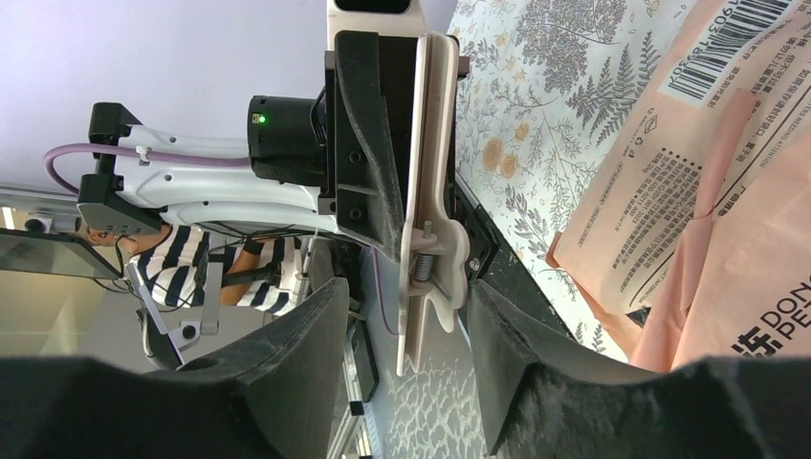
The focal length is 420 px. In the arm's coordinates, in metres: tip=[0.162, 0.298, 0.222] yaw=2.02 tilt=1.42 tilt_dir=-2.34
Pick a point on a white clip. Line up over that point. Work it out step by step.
White clip: at (142, 150)
Spot straight below the gripper: (420, 286)
Error right in the image ≈ -0.241 m
Error up in the image ≈ 0.149 m
Image right, in the arm's axes = (cos(yaw), sin(yaw)) = (cos(2.02), sin(2.02)) = (-0.434, 0.901)
Image up, in the arm's axes = (-sin(yaw), cos(yaw)) = (-0.901, -0.434)
Move = error right × image right + error up × image up = -0.241 × (-0.434, 0.901) + 0.149 × (-0.901, -0.434) = (-0.030, -0.282) m
New position = tip + move = (0.162, 0.298) + (-0.030, -0.282) = (0.132, 0.016) m
Distance to move = √((-0.030)² + (-0.282)²) = 0.284 m
Lined up before the move (within 0.02 m)? 0.284 ≥ 0.02, so no
